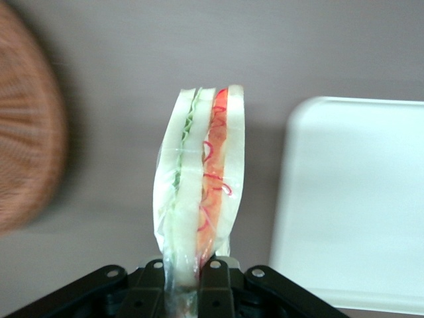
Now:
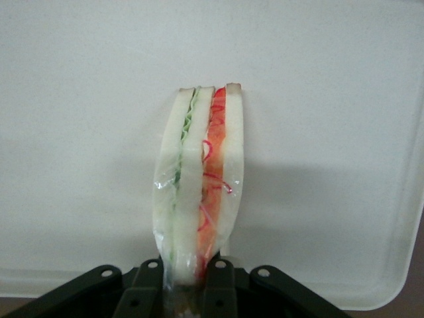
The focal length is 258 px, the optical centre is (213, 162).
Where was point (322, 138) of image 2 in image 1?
out of view
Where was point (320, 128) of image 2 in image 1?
out of view
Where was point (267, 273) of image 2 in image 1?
on the gripper
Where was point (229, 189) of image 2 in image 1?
moved
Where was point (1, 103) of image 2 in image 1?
[319, 192]
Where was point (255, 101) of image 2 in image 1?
out of view
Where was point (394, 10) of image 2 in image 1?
out of view
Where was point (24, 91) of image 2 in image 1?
[335, 184]
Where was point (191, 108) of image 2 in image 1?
moved
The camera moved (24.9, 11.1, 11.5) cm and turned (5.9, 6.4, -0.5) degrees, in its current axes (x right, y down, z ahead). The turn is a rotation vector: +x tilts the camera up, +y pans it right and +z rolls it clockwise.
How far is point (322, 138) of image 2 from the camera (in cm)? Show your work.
In image 1: out of view, so can't triangulate
Estimated depth: about 20.2 cm
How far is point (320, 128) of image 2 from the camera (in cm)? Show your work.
In image 1: out of view, so can't triangulate
Estimated depth: about 20.1 cm
